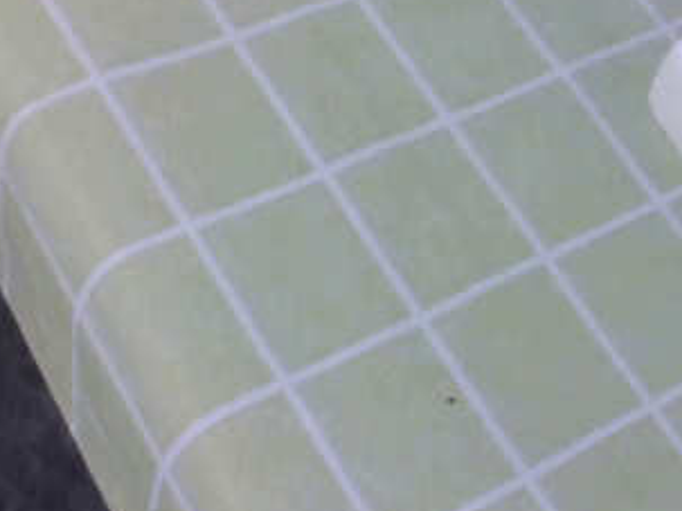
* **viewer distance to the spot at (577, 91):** 393 mm
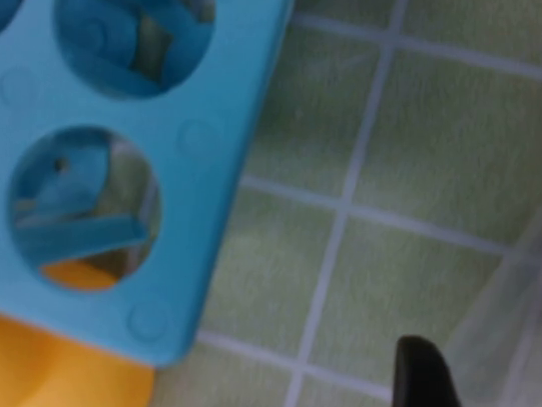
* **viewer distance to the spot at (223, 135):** 93 mm
